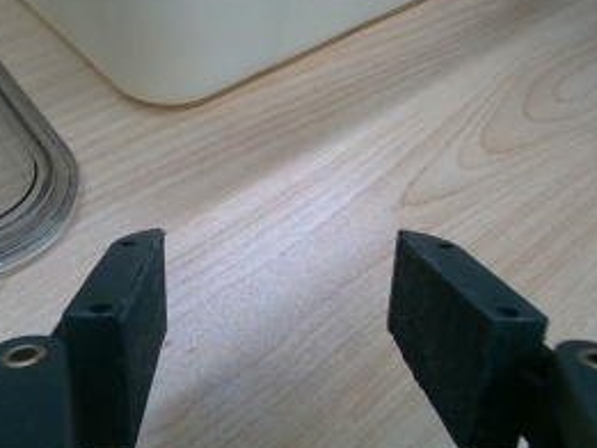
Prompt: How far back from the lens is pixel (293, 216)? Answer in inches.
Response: 6.2 inches.

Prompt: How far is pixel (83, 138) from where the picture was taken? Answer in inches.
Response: 6.4 inches.

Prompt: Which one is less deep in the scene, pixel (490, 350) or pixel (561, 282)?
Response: Pixel (490, 350).

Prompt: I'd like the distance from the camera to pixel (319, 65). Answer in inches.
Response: 8.3 inches.

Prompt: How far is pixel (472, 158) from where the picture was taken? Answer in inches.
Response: 7.4 inches.

